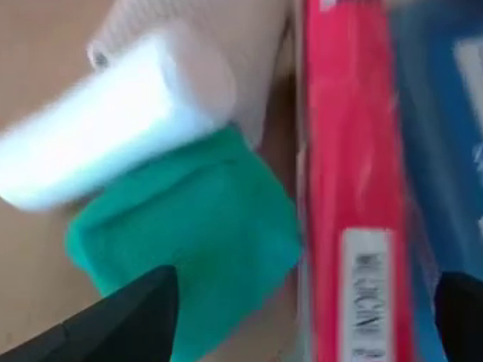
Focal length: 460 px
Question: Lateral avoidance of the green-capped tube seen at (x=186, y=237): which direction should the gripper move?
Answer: Right

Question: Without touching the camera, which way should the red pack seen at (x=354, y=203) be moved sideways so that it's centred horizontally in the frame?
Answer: Left

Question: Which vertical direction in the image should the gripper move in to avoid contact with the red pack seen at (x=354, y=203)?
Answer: Down

